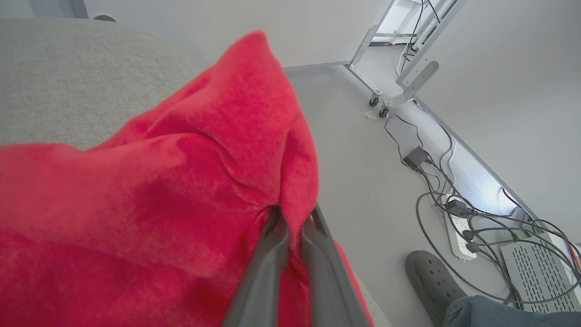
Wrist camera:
How far back from the lens is point (83, 128)? Reply in plain English.

The depth of point (83, 128) is 0.177 meters.

If you measured from the camera, would point (37, 135) or point (40, 65) be closer? Reply in plain English.

When point (37, 135) and point (40, 65) are compared by distance to the camera, the closer is point (37, 135).

How far is point (131, 75) from me, looking through this camera? Reply in plain English.

Relative to the camera, point (131, 75) sits at a depth of 0.240 meters.

Looking at this photo, what's the depth of point (107, 55)? Reply in plain English.

The camera sees point (107, 55) at a depth of 0.247 meters.

Say which is more distant from the camera: point (59, 122) or point (110, 58). Reply in plain English.

Comparing point (110, 58) and point (59, 122), the more distant object is point (110, 58).

